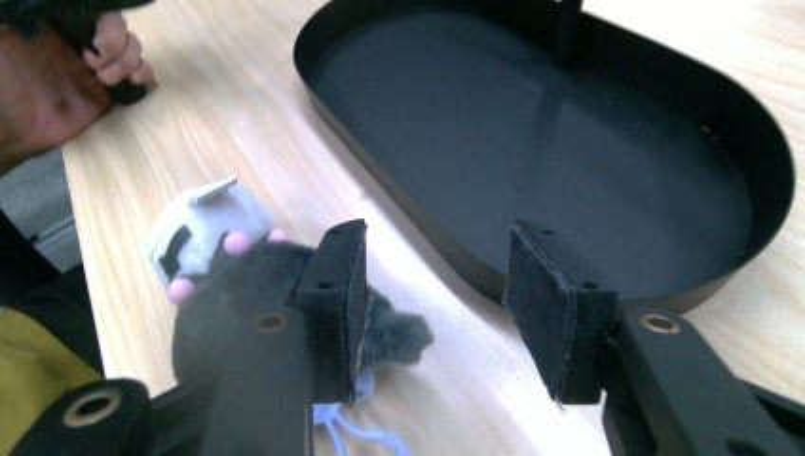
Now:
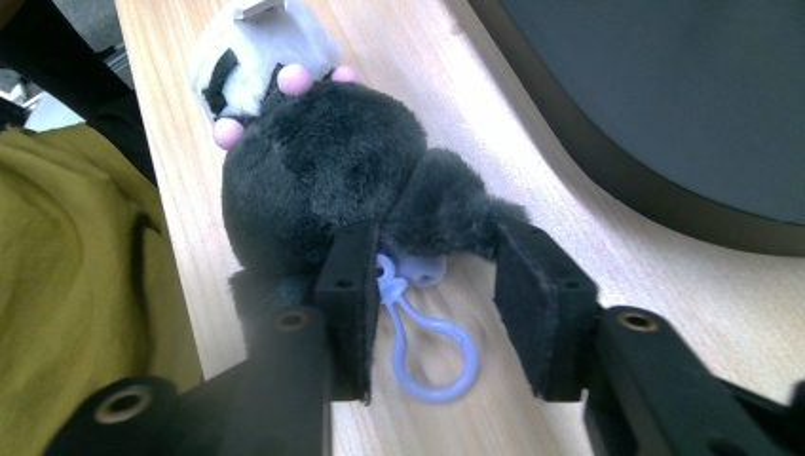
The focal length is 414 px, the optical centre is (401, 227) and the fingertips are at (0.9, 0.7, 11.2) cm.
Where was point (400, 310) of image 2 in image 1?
[338, 425]
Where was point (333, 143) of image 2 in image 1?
[270, 286]
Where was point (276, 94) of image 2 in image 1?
[222, 255]
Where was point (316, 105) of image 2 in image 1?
[255, 260]
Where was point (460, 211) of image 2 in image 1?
[373, 326]
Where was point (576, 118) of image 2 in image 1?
[456, 246]
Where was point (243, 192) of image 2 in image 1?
[196, 337]
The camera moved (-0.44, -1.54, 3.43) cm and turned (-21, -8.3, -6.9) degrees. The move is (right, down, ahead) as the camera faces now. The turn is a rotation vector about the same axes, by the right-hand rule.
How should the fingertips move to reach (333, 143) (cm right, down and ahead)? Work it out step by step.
Same point in image 1: (270, 286)
Lens distortion: small
With the camera's turn undone = (270, 286) rotated by (21, 8.3, 6.9) degrees = (335, 120)
Shift in y = 120 - 143 = -23 px
Pixels from centre = 120 - 227 = -107 px
Depth = (focal length × move down - pixels from centre × move ahead) / shift = (414 × (-1.54) - (-107) × 3.43) / (-23) = (-637.56 - (-367.01)) / (-23) = -270.55 / (-23) = 11.8 cm
Right of the camera = (x - centre x) × depth / focal length = (333 - 401) × 11.8 / 414 = -1.9 cm
Down from the camera = (y - centre y) × depth / focal length = (143 - 227) × 11.8 / 414 = -2.4 cm
Offset = (right, down, depth) - fingertips = (-1.9, -2.4, 11.8) - (0.9, 0.7, 11.2) = (-2.8, -3.1, 0.6) cm
Between the fingers? no
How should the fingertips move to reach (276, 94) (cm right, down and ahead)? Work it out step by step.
Same point in image 1: (222, 255)
Lens distortion: small
With the camera's turn undone = (222, 255) rotated by (21, 8.3, 6.9) degrees = (290, 83)
Shift in x = 290 - 276 = 14 px
Pixels from centre = 290 - 401 = -111 px
Depth = (focal length × move right - pixels from centre × move ahead) / shift = (414 × (-0.44) - (-111) × 3.43) / 14 = (-182.16 - (-380.73)) / 14 = 198.57 / 14 = 14.2 cm
Right of the camera = (x - centre x) × depth / focal length = (276 - 401) × 14.2 / 414 = -4.3 cm
Down from the camera = (y - centre y) × depth / focal length = (94 - 227) × 14.2 / 414 = -4.6 cm
Offset = (right, down, depth) - fingertips = (-4.3, -4.6, 14.2) - (0.9, 0.7, 11.2) = (-5.2, -5.3, 3.0) cm
Between the fingers? no
